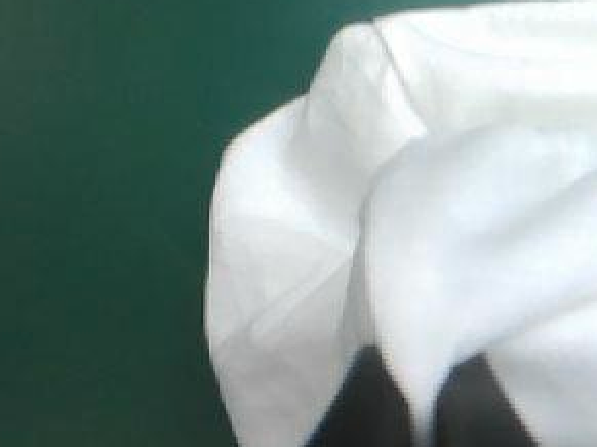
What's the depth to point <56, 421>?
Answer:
27.0cm
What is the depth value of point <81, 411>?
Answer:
26.9cm
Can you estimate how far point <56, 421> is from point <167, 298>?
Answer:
4.1cm
